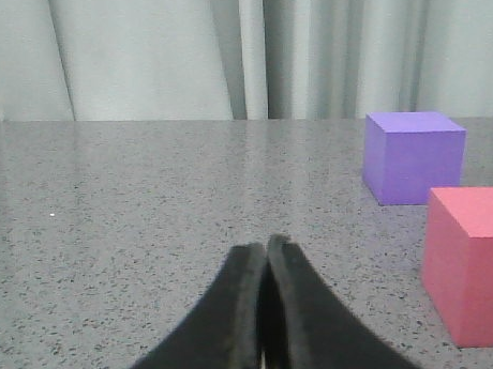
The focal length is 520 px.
<question>Reading the photo right to left like a line of Arabic text, do you come to the purple cube near 414,149 before or after the photo's centre? Answer in JSON.</question>
<answer>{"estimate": "before"}</answer>
<question>In photo terms, if a rope tied to the purple cube near 414,149 is pulled rightwards, does the purple cube near 414,149 move toward the centre or away from the centre? Answer in JSON.</question>
<answer>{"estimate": "away from the centre"}</answer>
